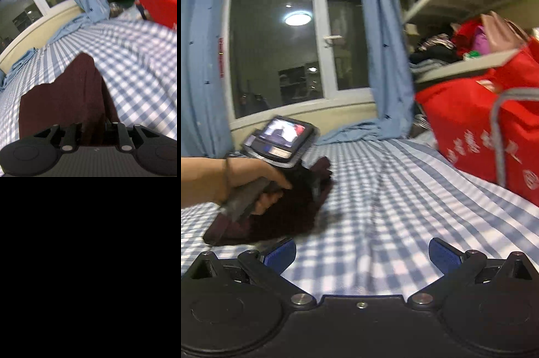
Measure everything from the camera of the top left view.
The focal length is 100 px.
### Judging from the image, how far is the point at x=154, y=113 from the blue-and-white checked sheet at x=143, y=76? [m]
0.092

### Judging from the image, how far is the dark maroon garment at x=63, y=95 from the point at x=18, y=69? [m]
0.889

### Judging from the image, how far is the point at x=173, y=88 from the point at x=66, y=117? [m]
0.227

### Judging from the image, how far is the point at x=46, y=23 from the point at x=133, y=117? [m]
1.127

